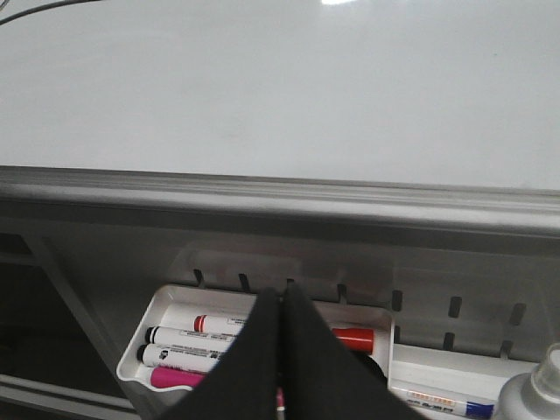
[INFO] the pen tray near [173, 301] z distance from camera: 37.0 centimeters
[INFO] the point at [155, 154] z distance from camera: 24.9 centimeters
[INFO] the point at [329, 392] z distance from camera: 6.7 centimeters
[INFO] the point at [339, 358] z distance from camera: 7.8 centimeters
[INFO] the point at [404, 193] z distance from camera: 21.5 centimeters
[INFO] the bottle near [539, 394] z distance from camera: 23.8 centimeters
